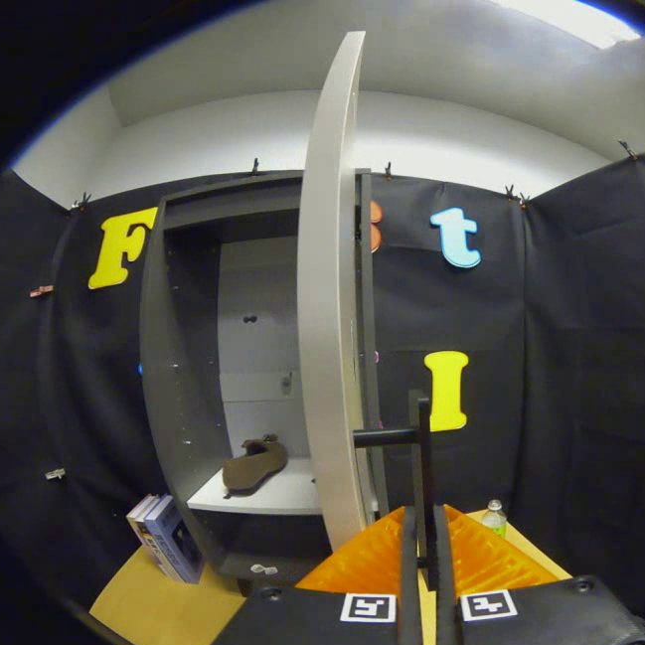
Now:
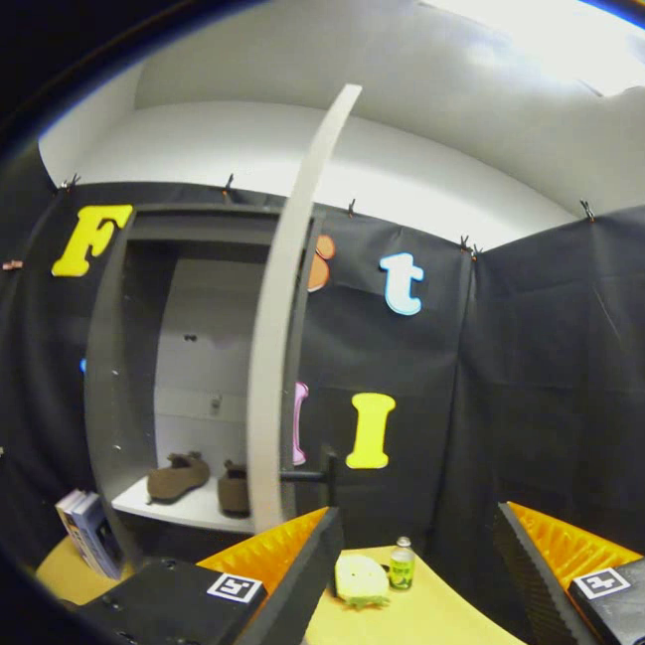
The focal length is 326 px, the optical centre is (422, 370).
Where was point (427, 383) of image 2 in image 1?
[498, 335]
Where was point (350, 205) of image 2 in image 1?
[386, 168]
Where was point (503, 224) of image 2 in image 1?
[544, 173]
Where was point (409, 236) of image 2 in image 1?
[454, 191]
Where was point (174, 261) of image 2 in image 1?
[218, 247]
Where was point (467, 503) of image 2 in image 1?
[550, 459]
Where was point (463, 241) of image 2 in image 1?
[509, 190]
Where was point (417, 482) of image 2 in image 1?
[498, 440]
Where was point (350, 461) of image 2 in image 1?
[430, 425]
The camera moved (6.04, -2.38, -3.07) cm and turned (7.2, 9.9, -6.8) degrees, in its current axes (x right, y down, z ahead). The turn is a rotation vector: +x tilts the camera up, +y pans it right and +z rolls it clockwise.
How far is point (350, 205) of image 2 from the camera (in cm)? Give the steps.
In image 1: (386, 168)
Lens distortion: too large to triangulate
Depth ≈ 107.4 cm
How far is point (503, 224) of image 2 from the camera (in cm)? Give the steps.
In image 1: (544, 173)
Lens distortion: too large to triangulate
Depth ≈ 149.3 cm
